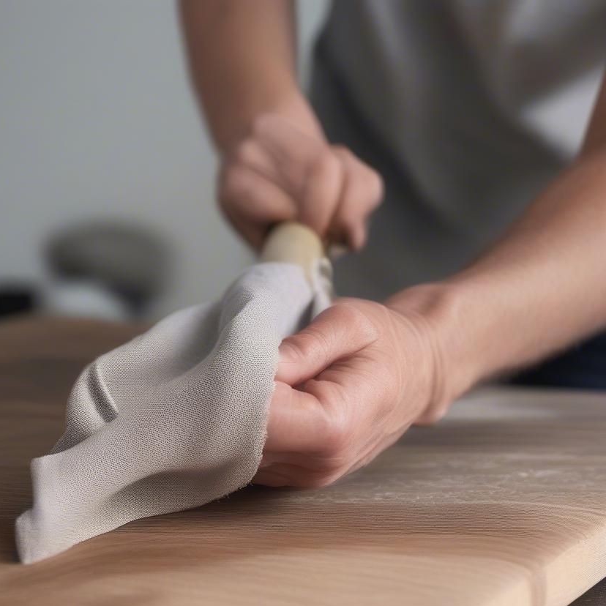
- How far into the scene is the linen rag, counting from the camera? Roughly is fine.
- 829 mm
